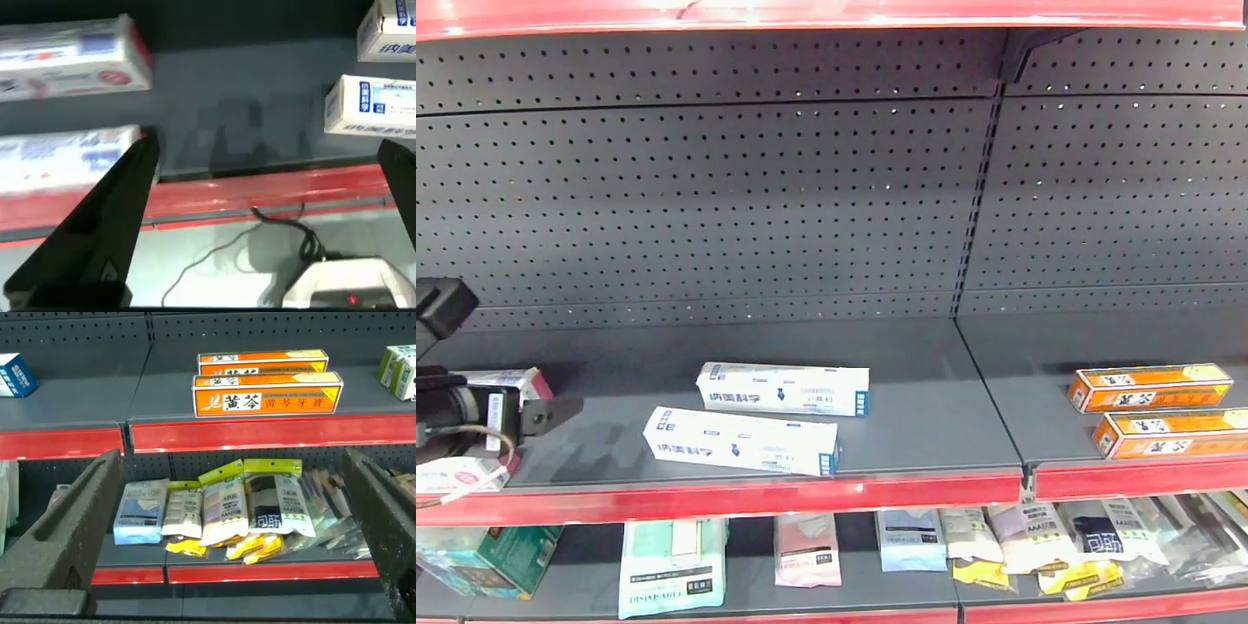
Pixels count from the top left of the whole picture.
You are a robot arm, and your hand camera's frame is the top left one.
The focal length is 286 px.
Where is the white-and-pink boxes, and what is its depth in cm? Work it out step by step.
Location: (54, 56)
Edge pixels: (57, 23), (63, 95)
Size in pixels = sqrt((63 - 57)**2 + (95 - 23)**2) = 72 px
Real size ~ 6.8 cm
Distance = focal length * real size / size in pixels = 286 * 6.8 / 72 = 27.0 cm
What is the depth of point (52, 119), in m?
0.292
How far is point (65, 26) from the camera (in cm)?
25.2
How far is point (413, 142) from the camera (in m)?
0.276
